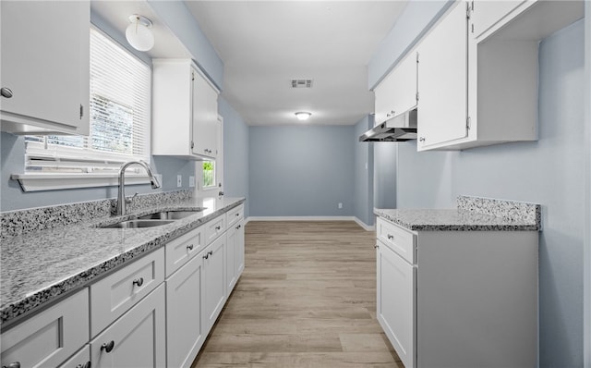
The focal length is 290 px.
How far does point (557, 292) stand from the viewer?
54.7 inches

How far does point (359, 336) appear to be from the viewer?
6.82 ft

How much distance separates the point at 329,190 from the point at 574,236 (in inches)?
246

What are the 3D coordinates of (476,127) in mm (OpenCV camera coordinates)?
(928, -290, 1505)

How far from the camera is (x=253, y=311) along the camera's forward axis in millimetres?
2465

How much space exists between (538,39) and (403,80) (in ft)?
3.44

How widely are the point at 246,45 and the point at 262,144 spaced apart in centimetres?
449

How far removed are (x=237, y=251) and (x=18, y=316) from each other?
240 centimetres

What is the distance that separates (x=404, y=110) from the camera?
2428mm

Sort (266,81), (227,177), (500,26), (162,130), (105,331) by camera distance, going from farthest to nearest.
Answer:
1. (227,177)
2. (266,81)
3. (162,130)
4. (500,26)
5. (105,331)

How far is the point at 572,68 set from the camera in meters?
1.32

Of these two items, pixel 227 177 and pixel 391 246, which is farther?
pixel 227 177

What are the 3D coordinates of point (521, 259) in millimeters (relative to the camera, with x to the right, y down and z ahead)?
(1132, 377, 1476)

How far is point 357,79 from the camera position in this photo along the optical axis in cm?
412

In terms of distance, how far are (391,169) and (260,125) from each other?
338 cm

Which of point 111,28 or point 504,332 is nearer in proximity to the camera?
point 504,332

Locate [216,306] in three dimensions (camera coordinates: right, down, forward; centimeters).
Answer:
(-57, 88, 212)

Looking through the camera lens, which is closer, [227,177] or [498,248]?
[498,248]

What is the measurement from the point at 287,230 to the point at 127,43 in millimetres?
4594

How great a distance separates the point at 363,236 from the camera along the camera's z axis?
5.56 metres

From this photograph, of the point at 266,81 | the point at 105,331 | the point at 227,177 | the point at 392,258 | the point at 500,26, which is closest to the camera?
the point at 105,331

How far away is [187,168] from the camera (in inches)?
126

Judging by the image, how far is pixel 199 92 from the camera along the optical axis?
2.74 m
